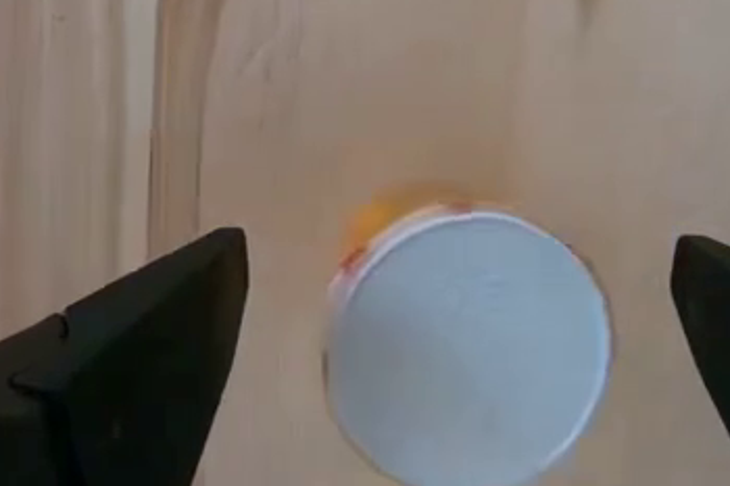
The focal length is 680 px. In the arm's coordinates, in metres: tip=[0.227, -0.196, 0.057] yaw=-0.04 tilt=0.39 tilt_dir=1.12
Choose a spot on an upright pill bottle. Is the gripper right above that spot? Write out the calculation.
Upright pill bottle: pixel (466, 349)
Going straight down, the gripper lands at: (471, 269)
Error right in the picture ~ -0.002 m
Error up in the picture ~ -0.012 m
Picture right, in the arm's axes = (cos(yaw), sin(yaw)) = (cos(-0.04), sin(-0.04)) = (0.999, -0.040)
Picture up, in the arm's axes = (-sin(yaw), cos(yaw)) = (0.040, 0.999)
Move = error right * picture right + error up * picture up = -0.002 * (0.999, -0.040) + (-0.012) * (0.040, 0.999) = (-0.002, -0.012) m
Target = tip + move = (0.227, -0.196) + (-0.002, -0.012) = (0.225, -0.208) m
Distance to move = sqrt((-0.002)**2 + (-0.012)**2) = 0.012 m
Lined up (within 0.02 m)? 0.012 < 0.02, so yes
